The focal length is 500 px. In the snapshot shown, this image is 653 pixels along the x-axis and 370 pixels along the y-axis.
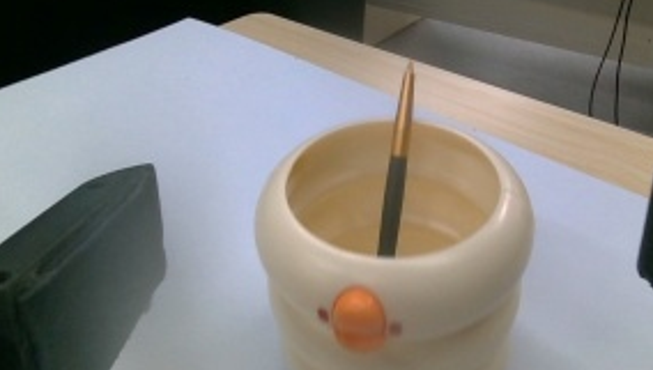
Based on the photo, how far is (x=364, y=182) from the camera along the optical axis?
0.742ft

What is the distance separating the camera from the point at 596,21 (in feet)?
4.129

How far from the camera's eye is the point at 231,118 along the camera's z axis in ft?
1.352

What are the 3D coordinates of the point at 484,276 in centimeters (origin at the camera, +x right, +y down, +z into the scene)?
(4.9, 2.8, 15.4)

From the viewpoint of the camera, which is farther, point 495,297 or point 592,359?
point 592,359

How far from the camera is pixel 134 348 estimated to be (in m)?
0.254

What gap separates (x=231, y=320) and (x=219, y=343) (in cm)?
1.3

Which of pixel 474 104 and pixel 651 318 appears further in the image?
pixel 474 104

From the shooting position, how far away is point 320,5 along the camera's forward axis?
1206 mm

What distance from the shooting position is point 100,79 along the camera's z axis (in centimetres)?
48.6

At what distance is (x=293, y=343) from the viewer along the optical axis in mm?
203

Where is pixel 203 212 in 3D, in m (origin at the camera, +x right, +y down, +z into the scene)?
(-0.078, 0.017, 0.327)

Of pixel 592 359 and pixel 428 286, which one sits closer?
pixel 428 286

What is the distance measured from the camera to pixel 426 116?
1.290ft

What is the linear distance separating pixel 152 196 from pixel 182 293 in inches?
8.34

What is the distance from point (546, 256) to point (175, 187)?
0.240 metres

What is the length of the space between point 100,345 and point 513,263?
0.421 feet

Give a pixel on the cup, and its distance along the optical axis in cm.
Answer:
(396,272), 15.0 cm
